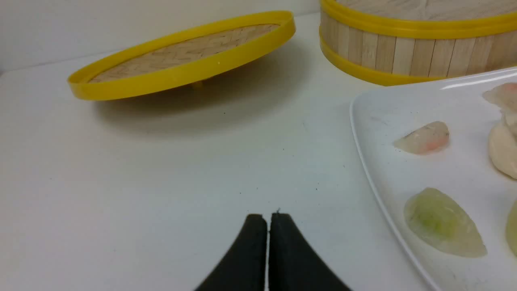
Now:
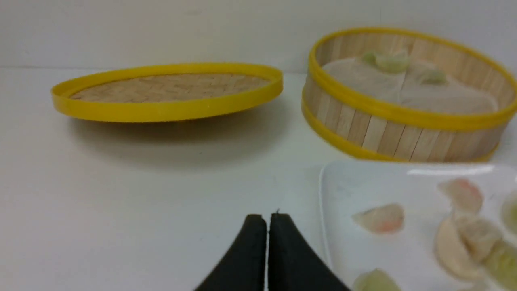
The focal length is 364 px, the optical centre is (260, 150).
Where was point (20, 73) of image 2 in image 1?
[39, 72]
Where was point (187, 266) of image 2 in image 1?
[231, 220]
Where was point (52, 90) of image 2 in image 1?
[69, 79]
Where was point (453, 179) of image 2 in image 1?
[498, 86]
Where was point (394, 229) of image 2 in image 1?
[441, 146]
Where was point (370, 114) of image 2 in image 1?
[395, 36]
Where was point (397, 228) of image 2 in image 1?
[444, 145]
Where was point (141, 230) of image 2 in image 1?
[180, 194]
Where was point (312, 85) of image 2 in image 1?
[327, 19]
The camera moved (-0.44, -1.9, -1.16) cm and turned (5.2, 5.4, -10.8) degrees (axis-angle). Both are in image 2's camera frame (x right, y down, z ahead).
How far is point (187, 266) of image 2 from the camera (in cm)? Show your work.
Same point in image 1: (231, 220)
Lens distortion: small
Corrected for the turn = (231, 220) rotated by (-5.2, -5.4, 10.8) degrees = (179, 246)
Parallax in y = 246 − 266 = -20 px
Pixels from centre = 246 − 150 = 96 px
Depth = (focal length × move down − pixels from centre × move ahead) ÷ parallax = (364 × (-1.9) − 96 × (-1.16)) ÷ (-20) = (-691.6 − (-111.36)) ÷ (-20) = -580.24 ÷ (-20) = 29.0 cm
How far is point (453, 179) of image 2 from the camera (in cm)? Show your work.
Same point in image 1: (498, 86)
Lens distortion: small
Corrected for the turn = (498, 86) rotated by (-5.2, -5.4, 10.8) degrees = (455, 162)
Parallax in y = 162 − 179 = -17 px
Pixels from centre = 162 − 150 = 12 px
Depth = (focal length × move down − pixels from centre × move ahead) ÷ parallax = (364 × (-1.9) − 12 × (-1.16)) ÷ (-17) = (-691.6 − (-13.92)) ÷ (-17) = -677.68 ÷ (-17) = 39.9 cm
